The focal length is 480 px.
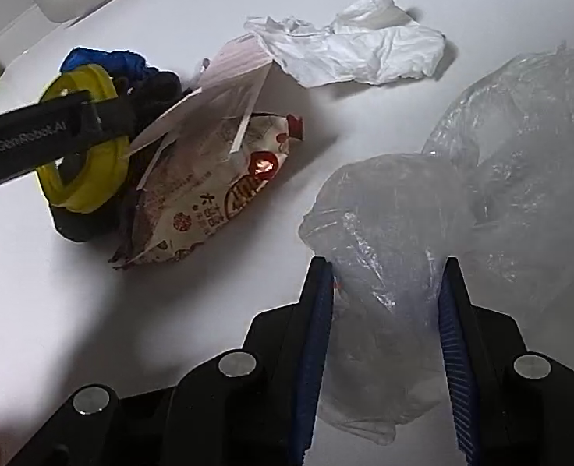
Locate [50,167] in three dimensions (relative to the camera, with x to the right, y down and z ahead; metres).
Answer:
(-0.130, -0.030, 0.236)

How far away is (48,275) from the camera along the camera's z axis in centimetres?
28.5

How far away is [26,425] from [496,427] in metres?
0.27

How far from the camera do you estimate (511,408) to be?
2.68 inches

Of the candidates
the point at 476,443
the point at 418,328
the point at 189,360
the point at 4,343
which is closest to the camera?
the point at 476,443

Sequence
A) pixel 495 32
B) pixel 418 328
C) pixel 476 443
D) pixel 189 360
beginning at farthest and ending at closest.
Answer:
pixel 495 32, pixel 189 360, pixel 418 328, pixel 476 443

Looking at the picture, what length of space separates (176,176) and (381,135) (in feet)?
0.35

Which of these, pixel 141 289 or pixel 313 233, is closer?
pixel 313 233

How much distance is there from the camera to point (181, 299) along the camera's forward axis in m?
0.24

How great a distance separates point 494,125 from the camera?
12.9cm

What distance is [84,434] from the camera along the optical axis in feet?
0.22

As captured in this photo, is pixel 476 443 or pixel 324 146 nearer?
pixel 476 443

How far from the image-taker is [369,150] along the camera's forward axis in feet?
0.78

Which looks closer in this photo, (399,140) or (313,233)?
(313,233)

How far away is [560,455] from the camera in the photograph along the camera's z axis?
0.05 metres

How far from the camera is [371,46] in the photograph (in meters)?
0.25

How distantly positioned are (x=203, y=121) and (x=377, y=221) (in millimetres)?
131

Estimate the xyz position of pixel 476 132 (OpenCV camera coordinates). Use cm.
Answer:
(5.5, -2.9, 13.1)

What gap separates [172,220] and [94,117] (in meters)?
0.08

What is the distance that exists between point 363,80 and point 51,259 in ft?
0.75

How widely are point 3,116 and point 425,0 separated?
0.881 feet

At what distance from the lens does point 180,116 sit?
0.722 feet

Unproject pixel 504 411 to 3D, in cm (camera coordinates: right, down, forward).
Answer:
(3.3, 3.0, 6.8)
